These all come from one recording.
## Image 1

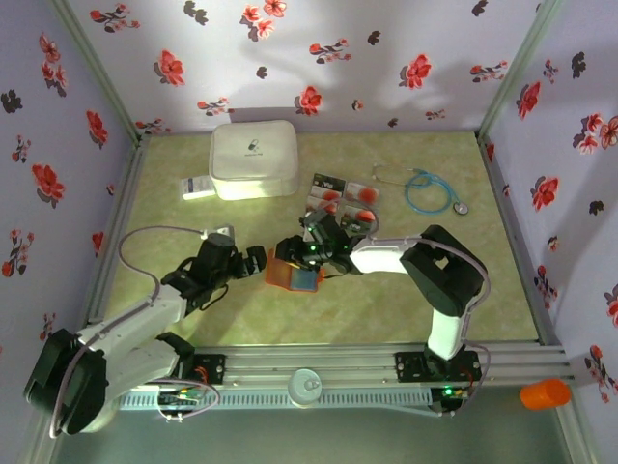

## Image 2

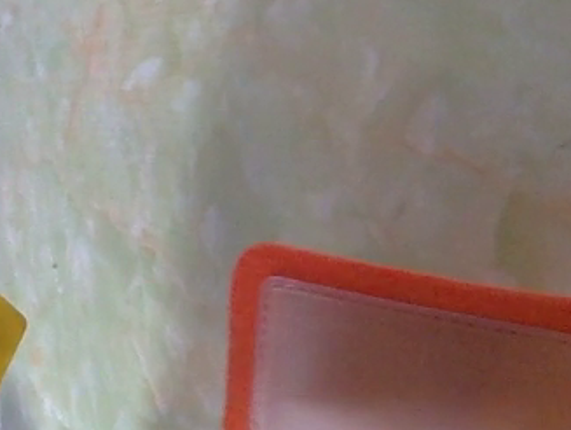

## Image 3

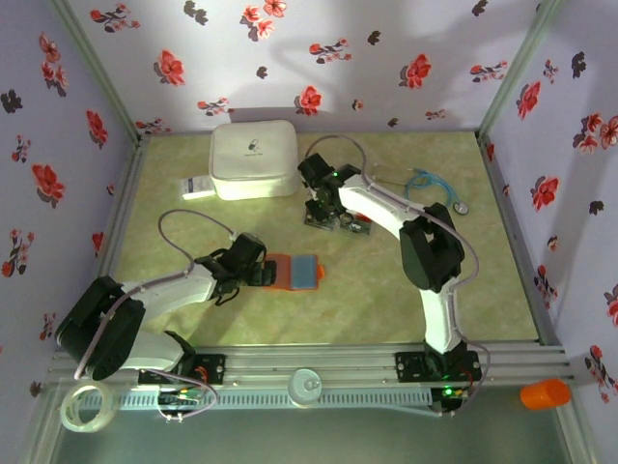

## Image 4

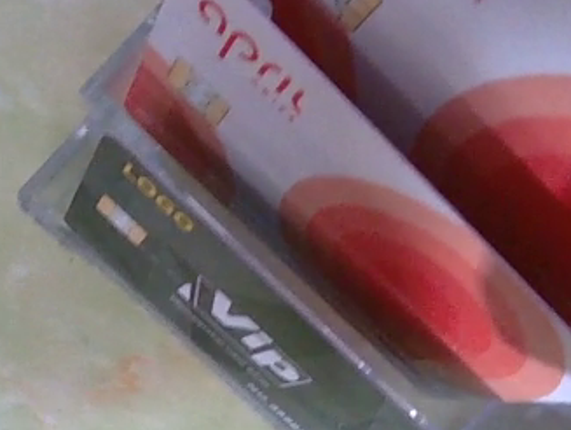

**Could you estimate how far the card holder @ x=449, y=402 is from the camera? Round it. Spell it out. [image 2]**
Eleven centimetres.

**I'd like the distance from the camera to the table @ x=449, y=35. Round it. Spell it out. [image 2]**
Thirteen centimetres.

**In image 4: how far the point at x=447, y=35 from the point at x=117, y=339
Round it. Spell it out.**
Eleven centimetres.

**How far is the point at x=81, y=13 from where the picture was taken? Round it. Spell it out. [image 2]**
Twenty-seven centimetres.

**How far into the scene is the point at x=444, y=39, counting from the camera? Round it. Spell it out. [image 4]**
Eight centimetres.

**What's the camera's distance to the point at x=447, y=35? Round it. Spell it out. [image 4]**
Eight centimetres.

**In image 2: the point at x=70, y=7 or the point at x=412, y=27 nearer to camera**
The point at x=412, y=27.

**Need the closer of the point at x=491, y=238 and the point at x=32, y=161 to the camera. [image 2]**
The point at x=491, y=238.

